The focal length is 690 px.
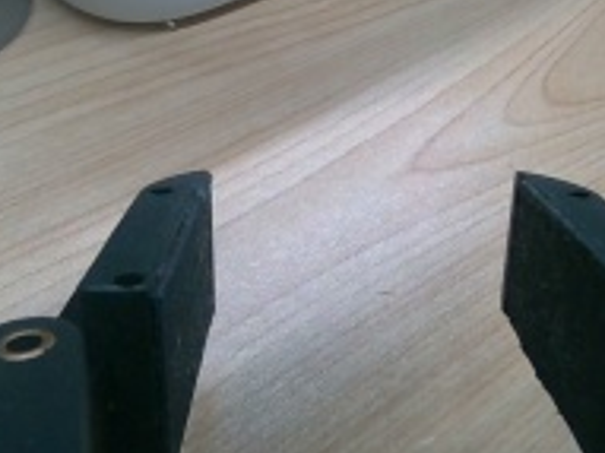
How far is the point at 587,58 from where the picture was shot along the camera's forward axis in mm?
184

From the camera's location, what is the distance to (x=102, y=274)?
74 mm

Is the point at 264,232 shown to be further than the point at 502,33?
No

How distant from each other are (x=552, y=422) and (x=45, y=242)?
9.8 centimetres

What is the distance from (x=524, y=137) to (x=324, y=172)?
0.167 ft

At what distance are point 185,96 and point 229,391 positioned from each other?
0.07 m

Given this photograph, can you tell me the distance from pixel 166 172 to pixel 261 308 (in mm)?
37

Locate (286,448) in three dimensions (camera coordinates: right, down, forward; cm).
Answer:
(-0.3, 3.6, 11.5)

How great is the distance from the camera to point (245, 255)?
13.5 centimetres

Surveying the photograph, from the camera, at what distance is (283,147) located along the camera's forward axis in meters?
0.15

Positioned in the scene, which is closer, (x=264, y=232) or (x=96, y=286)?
(x=96, y=286)

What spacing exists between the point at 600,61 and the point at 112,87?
12.8 cm

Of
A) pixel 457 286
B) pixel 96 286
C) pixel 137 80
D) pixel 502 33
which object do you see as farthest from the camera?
pixel 502 33

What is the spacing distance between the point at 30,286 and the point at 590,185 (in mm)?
122

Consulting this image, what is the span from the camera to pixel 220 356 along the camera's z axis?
0.12 meters

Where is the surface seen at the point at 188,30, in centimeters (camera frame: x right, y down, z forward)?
(-2.9, -4.9, 17.0)

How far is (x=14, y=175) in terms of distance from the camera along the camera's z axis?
13.8cm

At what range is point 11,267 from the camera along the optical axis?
126 mm

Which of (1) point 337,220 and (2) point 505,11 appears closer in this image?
(1) point 337,220

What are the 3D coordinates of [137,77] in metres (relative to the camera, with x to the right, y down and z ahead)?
(-0.038, -0.035, 0.158)

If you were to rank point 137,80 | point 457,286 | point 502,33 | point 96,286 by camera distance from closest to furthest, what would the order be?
point 96,286 → point 457,286 → point 137,80 → point 502,33

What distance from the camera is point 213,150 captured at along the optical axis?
14.9 centimetres

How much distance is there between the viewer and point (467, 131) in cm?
16.2
